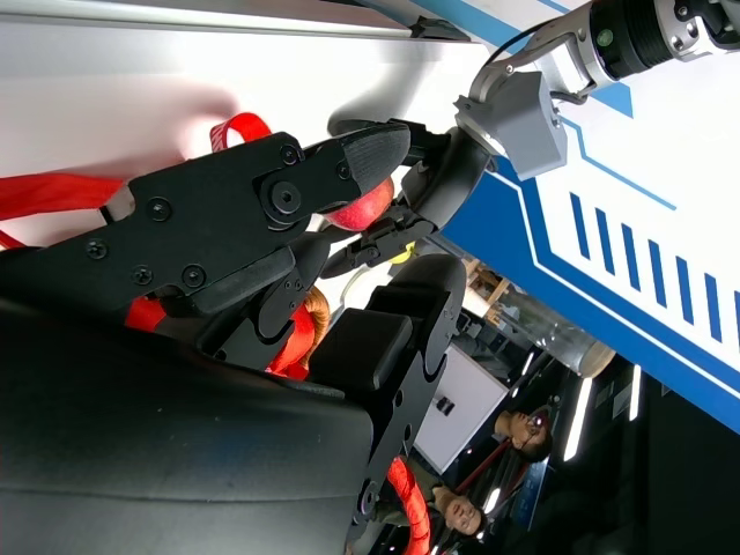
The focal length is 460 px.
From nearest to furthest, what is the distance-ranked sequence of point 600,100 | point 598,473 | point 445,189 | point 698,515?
point 445,189
point 600,100
point 698,515
point 598,473

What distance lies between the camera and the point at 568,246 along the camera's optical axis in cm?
112.6

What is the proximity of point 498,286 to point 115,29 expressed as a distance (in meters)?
1.352

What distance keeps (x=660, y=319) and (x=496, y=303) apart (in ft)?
1.681

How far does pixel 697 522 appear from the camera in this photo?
2.901 m

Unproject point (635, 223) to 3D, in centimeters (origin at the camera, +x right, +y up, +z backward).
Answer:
(60.3, 13.2, -104.1)

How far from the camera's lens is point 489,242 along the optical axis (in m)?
1.213

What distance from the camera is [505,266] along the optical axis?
1.216 meters

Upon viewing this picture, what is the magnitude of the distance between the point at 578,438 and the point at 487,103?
192.27 inches

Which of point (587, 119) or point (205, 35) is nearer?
point (205, 35)

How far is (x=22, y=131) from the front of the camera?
15.9 cm

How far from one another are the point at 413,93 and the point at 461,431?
1.428m

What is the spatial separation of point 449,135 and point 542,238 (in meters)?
0.846

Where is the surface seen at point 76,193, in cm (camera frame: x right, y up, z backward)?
(-12.1, 3.6, -18.5)

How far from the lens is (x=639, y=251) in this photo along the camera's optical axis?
1.058 metres

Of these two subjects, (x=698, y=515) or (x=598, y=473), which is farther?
(x=598, y=473)

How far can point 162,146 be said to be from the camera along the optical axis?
21.7 cm

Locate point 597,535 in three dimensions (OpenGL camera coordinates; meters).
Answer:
(1.731, -1.972, -3.483)

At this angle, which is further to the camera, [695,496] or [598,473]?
[598,473]

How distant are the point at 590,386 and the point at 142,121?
522.2cm

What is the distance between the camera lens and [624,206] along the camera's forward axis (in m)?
1.036

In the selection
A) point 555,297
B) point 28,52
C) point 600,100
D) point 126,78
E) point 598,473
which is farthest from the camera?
point 598,473

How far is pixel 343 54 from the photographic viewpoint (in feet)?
0.986
